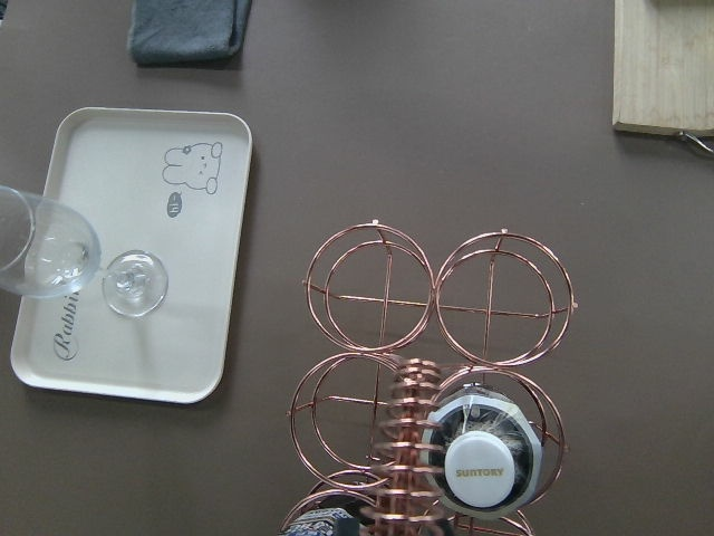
Question: Does the surface at column 164, row 69 appear deeper in the image than the surface at column 171, row 477?
Answer: Yes

Question: I need the actual distance from the surface at column 254, row 264 to the surface at column 598, row 38, not the on-screen one.
Answer: 17.1 in

Question: Need depth of the surface at column 598, row 38 from the camera.
Answer: 21.7 in

Question: Camera-to-surface at column 176, row 79 range?
Answer: 23.0 in

Question: depth of the surface at column 301, row 290
Answer: 20.6 in

Question: Estimate depth: the surface at column 504, row 109.
Answer: 21.4 in

Question: Measure the straight-line distance from the surface at column 301, row 290 to the surface at column 164, row 69.
Answer: 12.0 in

